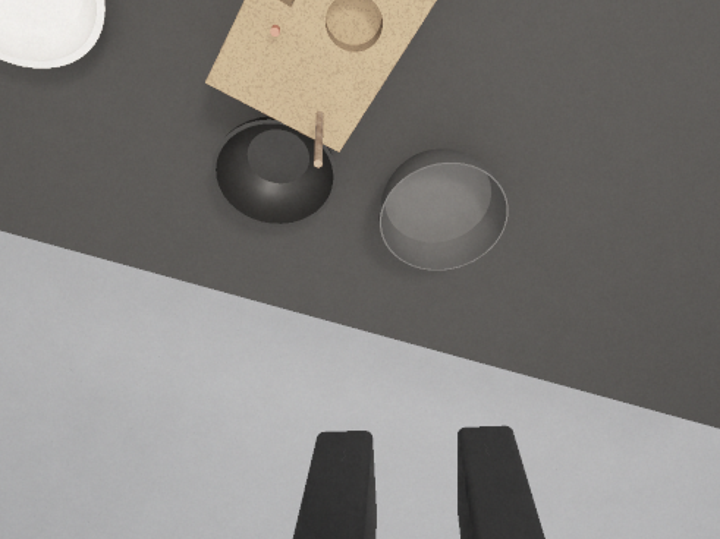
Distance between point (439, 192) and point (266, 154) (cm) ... 14.6
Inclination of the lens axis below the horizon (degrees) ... 51
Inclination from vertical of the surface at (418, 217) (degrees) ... 90
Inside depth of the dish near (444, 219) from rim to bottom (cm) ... 3.3
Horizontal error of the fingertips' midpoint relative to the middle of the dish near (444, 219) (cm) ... 17.5
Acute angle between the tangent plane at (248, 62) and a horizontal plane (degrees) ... 0
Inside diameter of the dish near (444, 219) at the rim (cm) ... 10.4
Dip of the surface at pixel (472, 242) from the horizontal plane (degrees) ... 79
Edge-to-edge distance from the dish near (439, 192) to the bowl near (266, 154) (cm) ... 3.9
